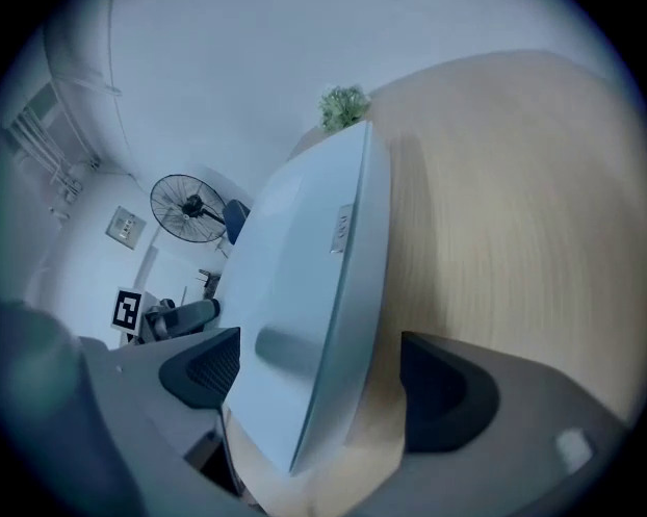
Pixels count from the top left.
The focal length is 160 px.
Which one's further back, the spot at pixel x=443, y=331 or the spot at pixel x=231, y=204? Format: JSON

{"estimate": "spot at pixel x=231, y=204"}

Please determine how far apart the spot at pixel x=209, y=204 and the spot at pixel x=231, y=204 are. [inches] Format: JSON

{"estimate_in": 32.9}

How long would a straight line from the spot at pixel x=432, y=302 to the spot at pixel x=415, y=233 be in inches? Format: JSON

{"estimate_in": 2.6}

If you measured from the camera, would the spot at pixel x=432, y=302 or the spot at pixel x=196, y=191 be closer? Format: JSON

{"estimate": "spot at pixel x=432, y=302"}

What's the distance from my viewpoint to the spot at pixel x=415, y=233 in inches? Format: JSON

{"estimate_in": 5.3}

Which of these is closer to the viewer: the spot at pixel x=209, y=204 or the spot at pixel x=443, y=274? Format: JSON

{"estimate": "spot at pixel x=443, y=274"}

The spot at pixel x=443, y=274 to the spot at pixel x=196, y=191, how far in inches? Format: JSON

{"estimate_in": 69.2}

